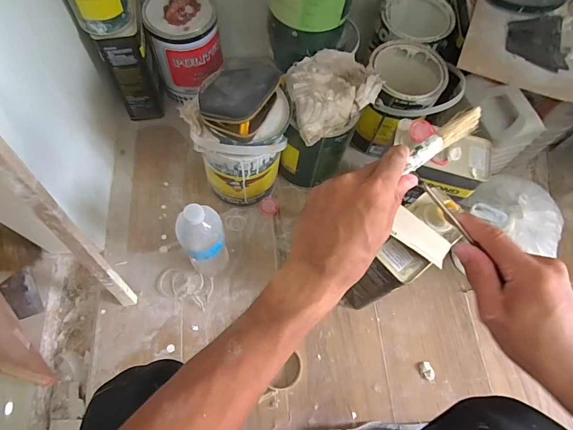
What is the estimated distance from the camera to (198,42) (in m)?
0.793

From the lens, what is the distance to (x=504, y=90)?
72.0 centimetres

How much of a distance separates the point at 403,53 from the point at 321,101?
0.952 ft

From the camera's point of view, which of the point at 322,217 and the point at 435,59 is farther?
the point at 435,59

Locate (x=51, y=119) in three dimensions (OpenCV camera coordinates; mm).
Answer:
(-391, -158, 587)

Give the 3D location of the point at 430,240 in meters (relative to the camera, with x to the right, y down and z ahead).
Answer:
(0.213, 0.039, 0.547)

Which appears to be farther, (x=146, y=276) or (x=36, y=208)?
(x=146, y=276)

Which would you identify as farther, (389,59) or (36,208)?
(389,59)

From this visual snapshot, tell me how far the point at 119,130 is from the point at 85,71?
16.3cm

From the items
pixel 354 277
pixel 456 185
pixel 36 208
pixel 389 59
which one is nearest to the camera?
pixel 354 277

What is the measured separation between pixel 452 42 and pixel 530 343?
75.7 centimetres

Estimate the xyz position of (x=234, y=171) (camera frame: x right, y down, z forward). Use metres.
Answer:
(-0.100, -0.081, 0.683)

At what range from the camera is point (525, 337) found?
0.289 metres

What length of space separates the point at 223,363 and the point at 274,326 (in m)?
0.047

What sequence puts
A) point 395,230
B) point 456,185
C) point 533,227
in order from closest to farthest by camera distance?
point 395,230, point 456,185, point 533,227

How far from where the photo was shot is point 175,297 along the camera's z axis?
2.407 ft

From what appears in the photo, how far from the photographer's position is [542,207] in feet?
2.517

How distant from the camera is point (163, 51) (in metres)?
0.804

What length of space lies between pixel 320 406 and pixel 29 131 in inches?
26.61

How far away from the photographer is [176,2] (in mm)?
802

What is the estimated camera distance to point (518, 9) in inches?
30.67

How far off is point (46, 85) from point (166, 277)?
40.6 cm

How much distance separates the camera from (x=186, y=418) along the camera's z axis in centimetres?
24.9
